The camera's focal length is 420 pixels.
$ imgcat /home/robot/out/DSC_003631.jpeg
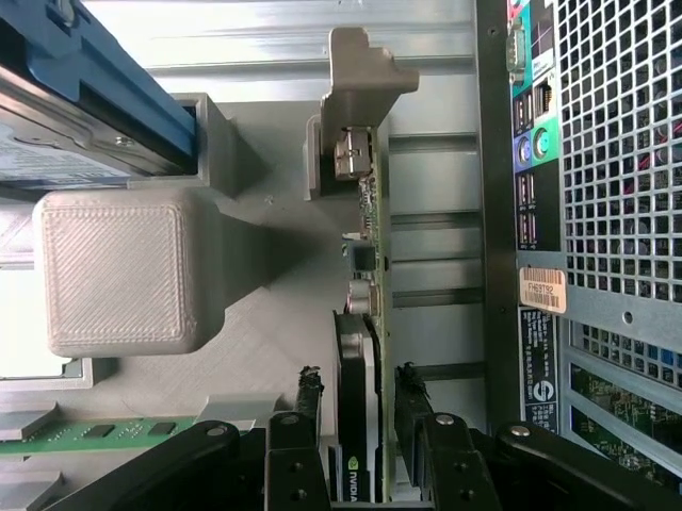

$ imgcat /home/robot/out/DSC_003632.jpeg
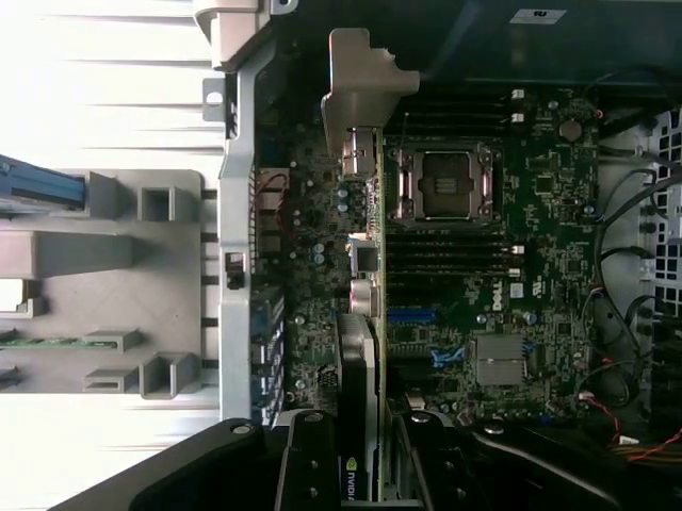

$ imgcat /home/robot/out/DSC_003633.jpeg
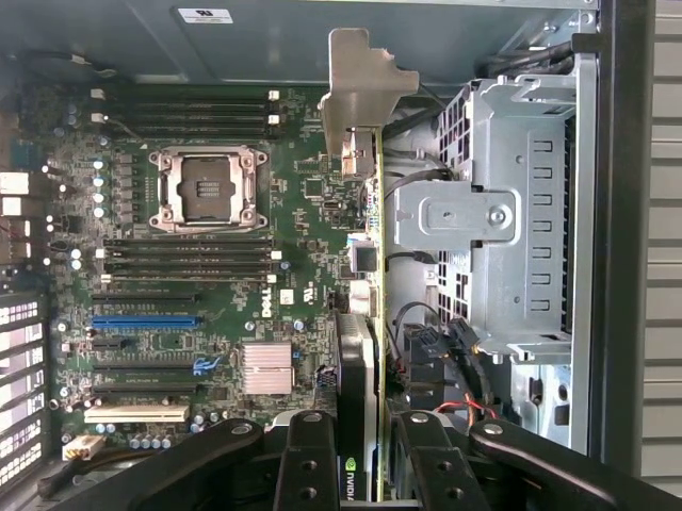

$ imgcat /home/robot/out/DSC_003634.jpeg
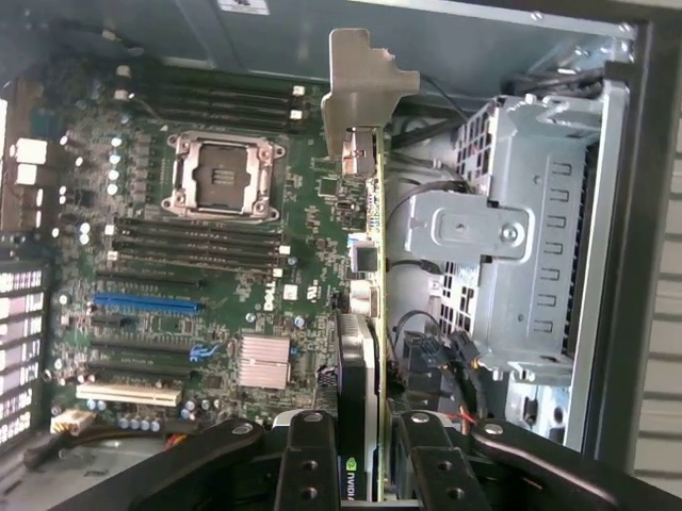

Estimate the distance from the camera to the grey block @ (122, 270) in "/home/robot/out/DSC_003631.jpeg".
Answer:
6.9 cm
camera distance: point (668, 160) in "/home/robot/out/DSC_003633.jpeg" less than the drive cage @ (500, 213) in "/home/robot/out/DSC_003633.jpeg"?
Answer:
no
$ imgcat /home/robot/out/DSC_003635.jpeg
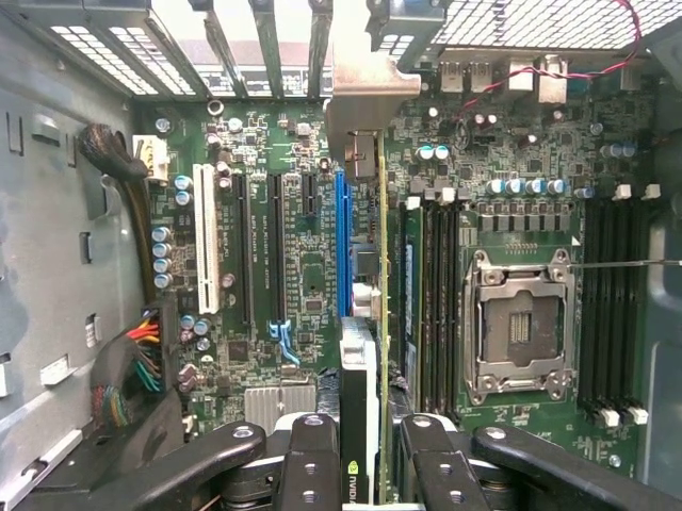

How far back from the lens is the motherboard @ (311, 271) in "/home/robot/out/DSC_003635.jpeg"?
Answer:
26.1 cm
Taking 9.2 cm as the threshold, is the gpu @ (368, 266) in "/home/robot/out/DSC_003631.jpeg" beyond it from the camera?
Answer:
yes
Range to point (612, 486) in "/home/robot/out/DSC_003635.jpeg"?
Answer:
7.9 cm
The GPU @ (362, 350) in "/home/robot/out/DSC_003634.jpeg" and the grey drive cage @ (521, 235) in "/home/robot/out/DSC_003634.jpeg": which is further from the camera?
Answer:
the grey drive cage
